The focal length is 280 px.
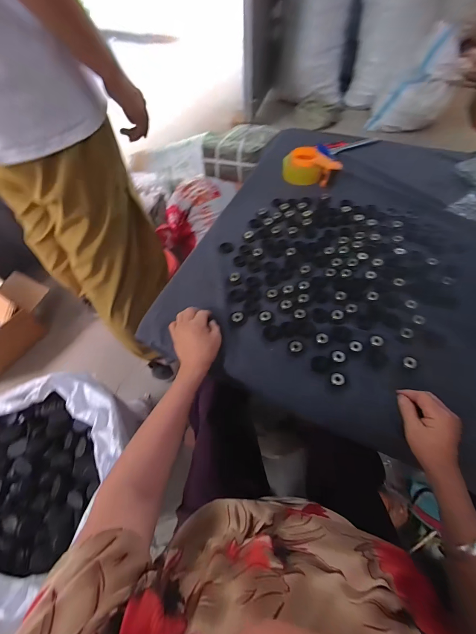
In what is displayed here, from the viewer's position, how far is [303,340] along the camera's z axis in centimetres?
53.3

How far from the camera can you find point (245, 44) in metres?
1.72

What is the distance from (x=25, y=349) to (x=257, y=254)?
1017 millimetres

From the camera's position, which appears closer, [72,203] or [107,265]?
[72,203]

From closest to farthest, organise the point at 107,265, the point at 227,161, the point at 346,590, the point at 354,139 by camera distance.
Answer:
the point at 346,590
the point at 107,265
the point at 354,139
the point at 227,161

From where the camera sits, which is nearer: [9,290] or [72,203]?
[72,203]

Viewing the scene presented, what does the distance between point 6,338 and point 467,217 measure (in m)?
1.48

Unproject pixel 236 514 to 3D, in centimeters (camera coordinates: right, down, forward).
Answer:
(-0.2, 21.8, 31.0)

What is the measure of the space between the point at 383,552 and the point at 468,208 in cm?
78.2

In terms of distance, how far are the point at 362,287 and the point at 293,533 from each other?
46.3 centimetres

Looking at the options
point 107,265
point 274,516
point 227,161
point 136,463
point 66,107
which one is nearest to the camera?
point 274,516

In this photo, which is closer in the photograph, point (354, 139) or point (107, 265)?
point (107, 265)

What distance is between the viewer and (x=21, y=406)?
0.51 meters

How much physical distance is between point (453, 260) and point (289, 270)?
44.9 cm

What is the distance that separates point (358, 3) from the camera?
1.83m

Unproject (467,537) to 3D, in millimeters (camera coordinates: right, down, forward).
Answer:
(288, 277, 354)

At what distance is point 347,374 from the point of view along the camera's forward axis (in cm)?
48.8

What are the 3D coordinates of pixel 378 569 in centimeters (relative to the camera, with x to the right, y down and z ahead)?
(13.3, 23.8, 26.6)

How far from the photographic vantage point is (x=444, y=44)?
5.272ft

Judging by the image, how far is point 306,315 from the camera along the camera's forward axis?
0.56 m

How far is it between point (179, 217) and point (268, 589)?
115.2 cm

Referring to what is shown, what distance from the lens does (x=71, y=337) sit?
1162mm

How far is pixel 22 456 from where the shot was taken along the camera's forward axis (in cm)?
48.8
